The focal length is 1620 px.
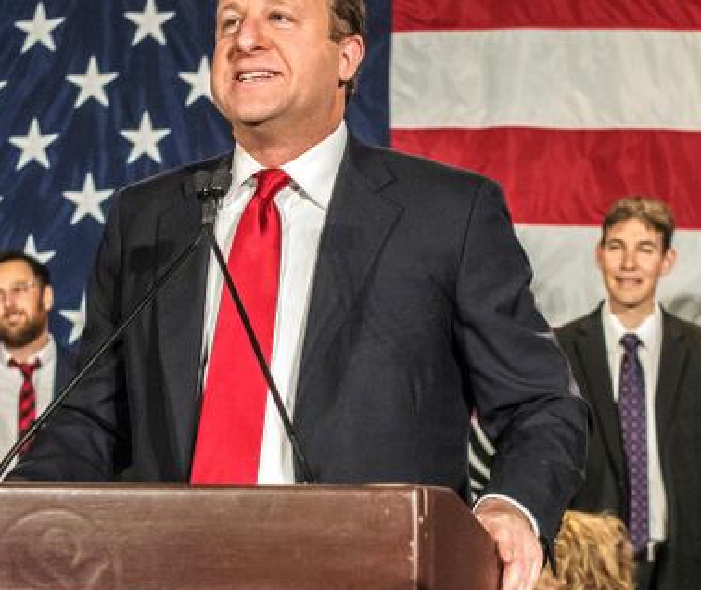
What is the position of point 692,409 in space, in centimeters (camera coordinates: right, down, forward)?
(91, 30, 427)

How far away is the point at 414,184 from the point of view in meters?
2.16

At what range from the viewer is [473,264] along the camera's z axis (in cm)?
209

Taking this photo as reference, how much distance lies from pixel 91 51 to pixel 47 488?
14.2 ft

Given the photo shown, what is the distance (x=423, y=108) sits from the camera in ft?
17.5

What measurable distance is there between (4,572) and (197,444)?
507mm

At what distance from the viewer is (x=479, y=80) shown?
5.29 metres

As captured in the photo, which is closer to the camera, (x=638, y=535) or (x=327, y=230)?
(x=327, y=230)

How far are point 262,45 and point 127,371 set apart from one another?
0.47 metres

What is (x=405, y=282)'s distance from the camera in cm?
207

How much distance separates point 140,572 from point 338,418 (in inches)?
22.2

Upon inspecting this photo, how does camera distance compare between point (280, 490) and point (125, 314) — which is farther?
point (125, 314)

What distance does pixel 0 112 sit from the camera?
5702 mm

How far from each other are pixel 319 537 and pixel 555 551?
2.52 metres

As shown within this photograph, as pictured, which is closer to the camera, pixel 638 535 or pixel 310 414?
pixel 310 414

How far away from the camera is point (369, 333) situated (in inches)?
79.9

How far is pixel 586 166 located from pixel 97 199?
5.43 ft

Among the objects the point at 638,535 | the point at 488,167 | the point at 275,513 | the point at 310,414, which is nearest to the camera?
the point at 275,513

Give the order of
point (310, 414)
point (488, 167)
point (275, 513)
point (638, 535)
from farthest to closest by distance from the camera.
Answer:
point (488, 167)
point (638, 535)
point (310, 414)
point (275, 513)

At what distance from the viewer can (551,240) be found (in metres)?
5.14

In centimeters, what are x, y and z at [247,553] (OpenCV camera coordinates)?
(-9, 23, 142)

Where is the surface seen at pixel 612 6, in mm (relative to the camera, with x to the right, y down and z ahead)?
(842, -924, 5219)

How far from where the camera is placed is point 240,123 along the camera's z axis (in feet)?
7.09
